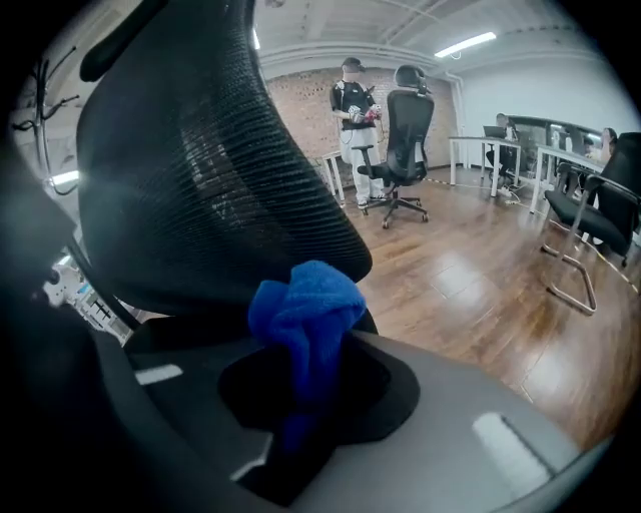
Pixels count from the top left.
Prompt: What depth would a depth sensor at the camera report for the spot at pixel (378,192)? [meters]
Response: 1.73 meters.

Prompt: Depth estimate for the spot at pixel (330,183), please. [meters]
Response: 2.31 meters.

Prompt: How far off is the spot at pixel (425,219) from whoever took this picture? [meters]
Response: 1.24 meters.

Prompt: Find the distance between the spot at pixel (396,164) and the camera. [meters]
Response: 1.01 meters.

